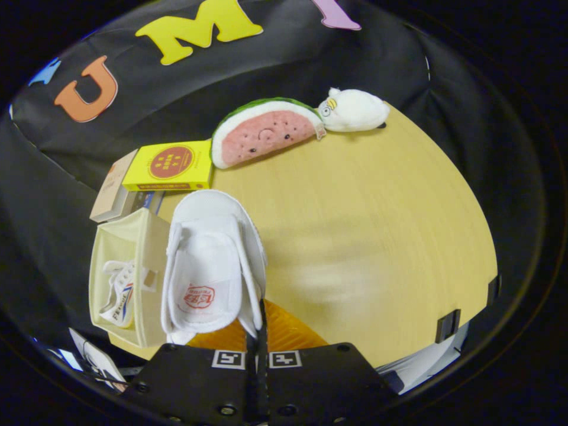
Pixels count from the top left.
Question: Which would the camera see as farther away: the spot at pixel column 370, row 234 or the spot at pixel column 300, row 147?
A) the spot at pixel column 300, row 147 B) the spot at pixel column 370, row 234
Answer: A)

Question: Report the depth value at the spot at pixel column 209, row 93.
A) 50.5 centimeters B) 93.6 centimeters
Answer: A)

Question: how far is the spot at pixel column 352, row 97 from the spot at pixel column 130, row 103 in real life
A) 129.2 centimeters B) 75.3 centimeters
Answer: B)

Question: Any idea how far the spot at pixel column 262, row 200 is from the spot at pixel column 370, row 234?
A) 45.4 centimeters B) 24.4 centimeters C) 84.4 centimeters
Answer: B)

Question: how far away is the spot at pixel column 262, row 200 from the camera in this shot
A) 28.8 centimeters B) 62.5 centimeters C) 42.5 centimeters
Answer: C)

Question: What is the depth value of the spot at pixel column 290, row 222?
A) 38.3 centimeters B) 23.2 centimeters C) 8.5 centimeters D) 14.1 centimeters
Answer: A)

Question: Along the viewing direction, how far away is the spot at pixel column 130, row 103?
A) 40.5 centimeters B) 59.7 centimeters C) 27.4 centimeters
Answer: A)

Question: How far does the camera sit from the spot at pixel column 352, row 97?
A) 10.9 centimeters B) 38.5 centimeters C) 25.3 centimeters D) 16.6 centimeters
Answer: B)

